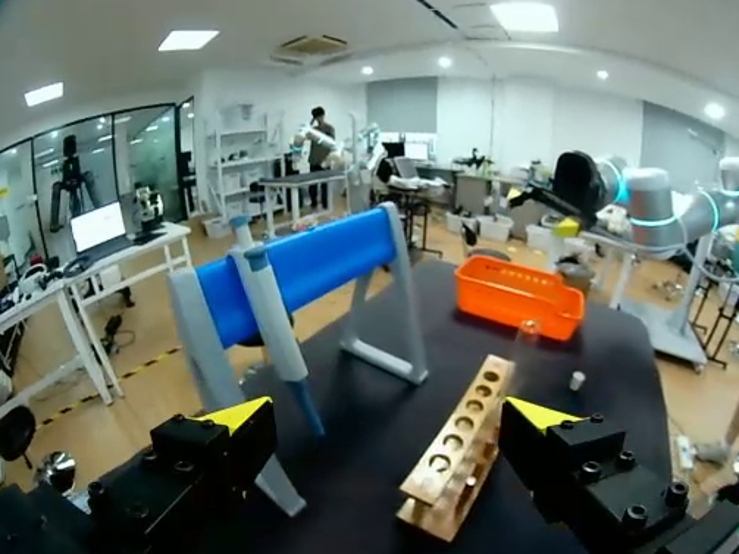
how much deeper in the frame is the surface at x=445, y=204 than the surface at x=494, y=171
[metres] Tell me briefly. That's about 0.84 m.
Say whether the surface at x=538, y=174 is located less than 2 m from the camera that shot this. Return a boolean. false
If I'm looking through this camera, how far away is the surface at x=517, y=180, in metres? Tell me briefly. Depth: 3.81 m.
